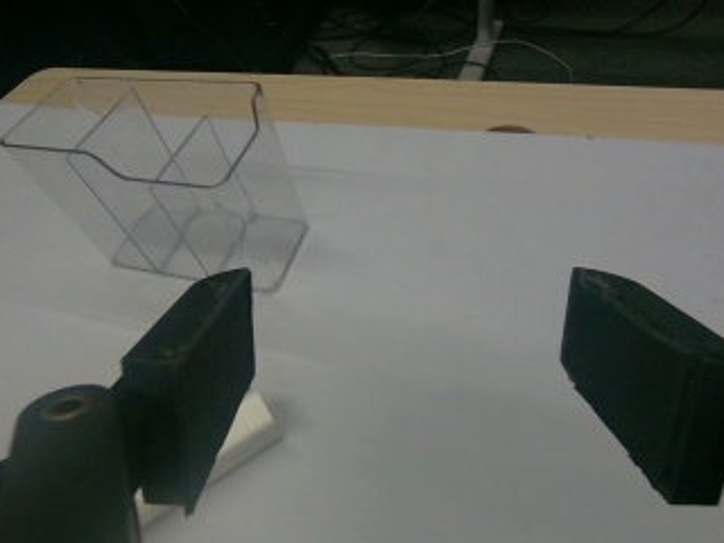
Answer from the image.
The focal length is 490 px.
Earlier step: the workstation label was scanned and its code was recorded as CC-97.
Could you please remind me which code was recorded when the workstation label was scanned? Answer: The code was CC-97.
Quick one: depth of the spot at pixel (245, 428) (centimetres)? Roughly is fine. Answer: 22 cm
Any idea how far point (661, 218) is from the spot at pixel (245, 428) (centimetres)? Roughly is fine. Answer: 26 cm
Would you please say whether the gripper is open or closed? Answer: The gripper is open.
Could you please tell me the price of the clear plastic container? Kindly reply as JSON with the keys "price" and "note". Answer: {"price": null, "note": "The price can't be told from the photo."}
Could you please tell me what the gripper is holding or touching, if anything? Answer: The gripper doesn't appear to be holding anything.
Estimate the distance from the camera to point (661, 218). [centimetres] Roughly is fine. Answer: 29 cm
